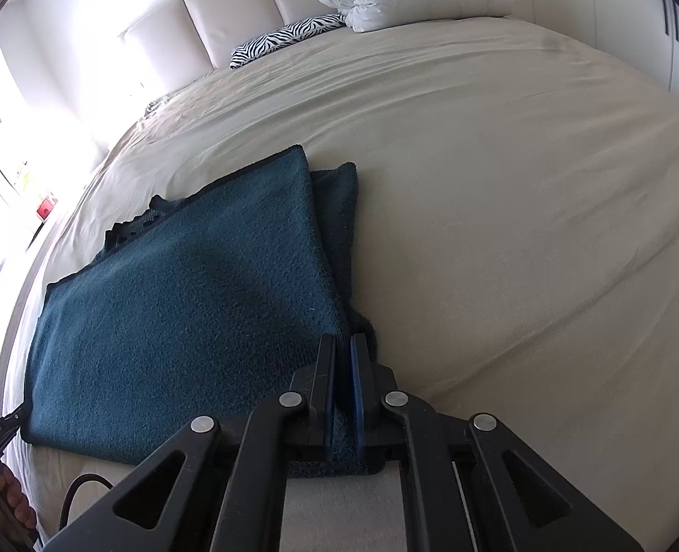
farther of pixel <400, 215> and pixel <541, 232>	pixel <400, 215>
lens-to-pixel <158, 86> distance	117 cm
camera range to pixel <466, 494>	5 cm
